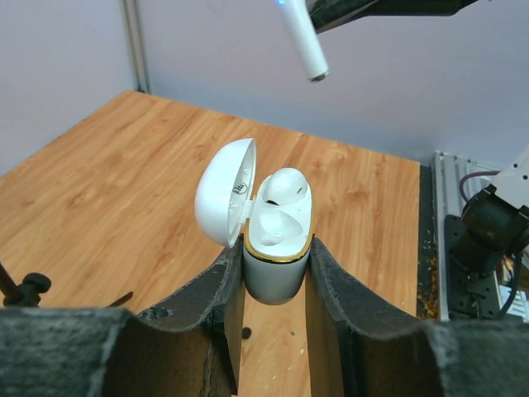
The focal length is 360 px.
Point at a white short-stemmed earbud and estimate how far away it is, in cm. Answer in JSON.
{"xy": [288, 185], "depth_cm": 13.2}
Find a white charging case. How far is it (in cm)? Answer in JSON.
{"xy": [278, 233], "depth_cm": 11.3}
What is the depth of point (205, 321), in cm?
6.9
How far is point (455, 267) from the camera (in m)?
0.551
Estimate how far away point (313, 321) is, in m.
0.106
